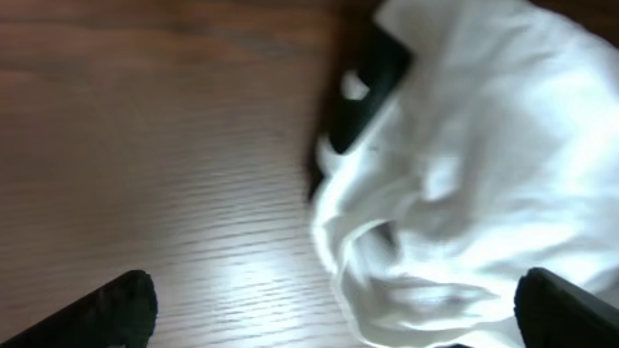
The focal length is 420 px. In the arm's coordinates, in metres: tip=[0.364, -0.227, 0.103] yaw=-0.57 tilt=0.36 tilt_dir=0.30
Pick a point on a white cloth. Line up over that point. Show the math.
White cloth: at (546, 152)
Spot straight below the gripper: (281, 172)
Error right in the picture ≈ 0.073 m
Error up in the picture ≈ 0.024 m
Picture right, in the arm's axes = (cos(yaw), sin(yaw)) = (cos(-0.57), sin(-0.57)) = (0.842, -0.540)
Picture up, in the arm's axes = (-sin(yaw), cos(yaw)) = (0.540, 0.842)
Move = error right × picture right + error up × picture up = 0.073 × (0.842, -0.540) + 0.024 × (0.540, 0.842) = (0.074, -0.019) m
Goal = tip + move = (0.364, -0.227) + (0.074, -0.019) = (0.438, -0.246) m
Distance to move = √(0.074² + (-0.019)²) = 0.076 m
Lined up before moving (within 0.02 m)? 0.076 ≥ 0.02, so no
